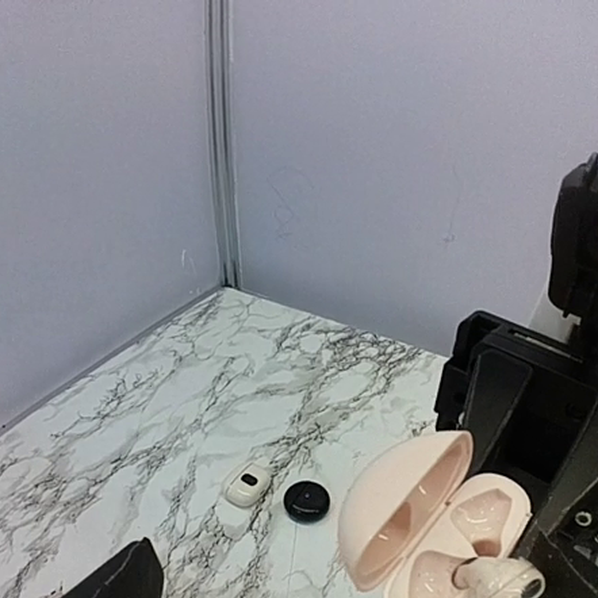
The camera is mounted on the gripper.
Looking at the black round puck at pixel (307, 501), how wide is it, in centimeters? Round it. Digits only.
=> 5
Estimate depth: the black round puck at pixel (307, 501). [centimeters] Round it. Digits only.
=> 47
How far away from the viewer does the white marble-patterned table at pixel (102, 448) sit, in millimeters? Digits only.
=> 533
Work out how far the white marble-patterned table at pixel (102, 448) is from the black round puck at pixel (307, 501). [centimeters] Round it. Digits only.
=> 29
